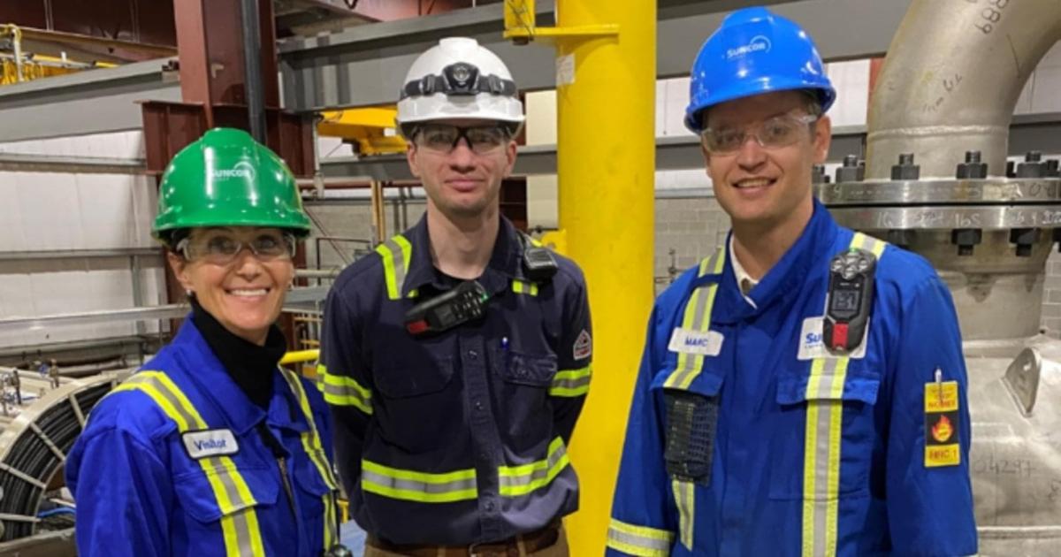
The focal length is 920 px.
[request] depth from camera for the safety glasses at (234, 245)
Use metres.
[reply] Approx. 1.434 metres
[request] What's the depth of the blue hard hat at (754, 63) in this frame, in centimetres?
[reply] Approx. 127.2 centimetres
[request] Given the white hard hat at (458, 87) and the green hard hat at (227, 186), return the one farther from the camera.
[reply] The white hard hat
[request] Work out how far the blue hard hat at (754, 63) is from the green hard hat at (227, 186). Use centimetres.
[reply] Approx. 80.8 centimetres
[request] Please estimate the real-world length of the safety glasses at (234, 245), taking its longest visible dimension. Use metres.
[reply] Approx. 0.184 metres
